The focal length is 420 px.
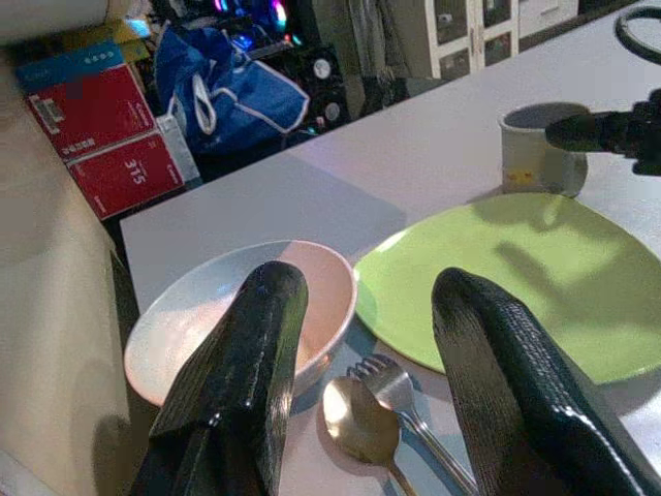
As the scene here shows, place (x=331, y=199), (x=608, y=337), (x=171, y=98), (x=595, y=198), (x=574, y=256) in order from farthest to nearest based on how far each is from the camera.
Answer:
1. (x=171, y=98)
2. (x=331, y=199)
3. (x=595, y=198)
4. (x=574, y=256)
5. (x=608, y=337)

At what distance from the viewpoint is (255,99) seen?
2.804ft

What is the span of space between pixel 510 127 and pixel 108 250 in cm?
59.0

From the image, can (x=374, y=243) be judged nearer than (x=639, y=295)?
No

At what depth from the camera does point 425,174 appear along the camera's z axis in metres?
0.550

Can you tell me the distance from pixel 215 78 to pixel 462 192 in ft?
1.875

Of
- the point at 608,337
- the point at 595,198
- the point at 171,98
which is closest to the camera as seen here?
the point at 608,337

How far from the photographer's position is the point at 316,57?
110.5 cm

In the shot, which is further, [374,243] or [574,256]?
[374,243]

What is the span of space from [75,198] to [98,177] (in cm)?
7.2

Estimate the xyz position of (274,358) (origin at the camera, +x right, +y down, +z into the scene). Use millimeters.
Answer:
(-9, 17, 67)

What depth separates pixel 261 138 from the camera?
0.879 meters

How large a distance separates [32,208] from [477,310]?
1.631 feet

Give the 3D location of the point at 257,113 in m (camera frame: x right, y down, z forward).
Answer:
(-0.152, -0.268, 0.853)

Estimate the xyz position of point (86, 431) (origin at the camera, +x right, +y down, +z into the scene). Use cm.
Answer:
(-17.5, 12.9, 30.8)

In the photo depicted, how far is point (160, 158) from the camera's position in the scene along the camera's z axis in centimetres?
74.3

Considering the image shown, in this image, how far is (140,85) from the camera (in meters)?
0.739

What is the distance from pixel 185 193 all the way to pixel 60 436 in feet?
1.591

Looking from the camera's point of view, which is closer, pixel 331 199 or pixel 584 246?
pixel 584 246

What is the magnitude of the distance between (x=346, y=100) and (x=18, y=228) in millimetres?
909

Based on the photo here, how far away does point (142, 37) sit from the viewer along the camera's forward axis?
0.829 meters

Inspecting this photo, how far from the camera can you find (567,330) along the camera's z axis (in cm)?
29.4

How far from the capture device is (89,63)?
0.681 meters
